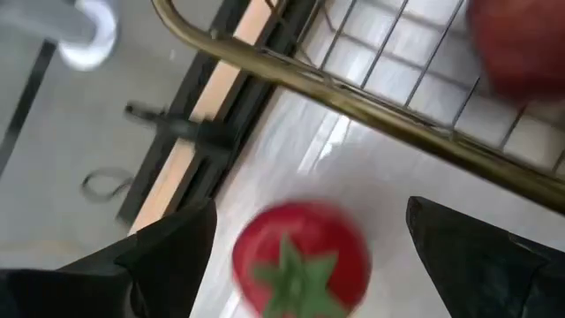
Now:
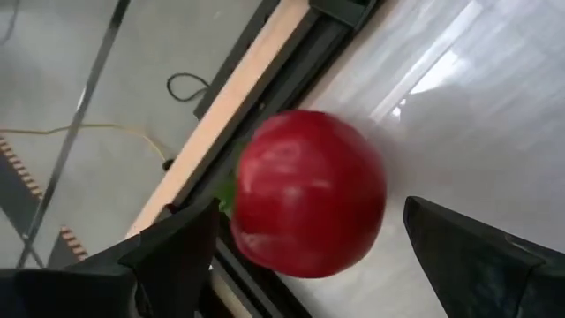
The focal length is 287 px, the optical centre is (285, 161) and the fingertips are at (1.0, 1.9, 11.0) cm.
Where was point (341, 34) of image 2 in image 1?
[219, 169]
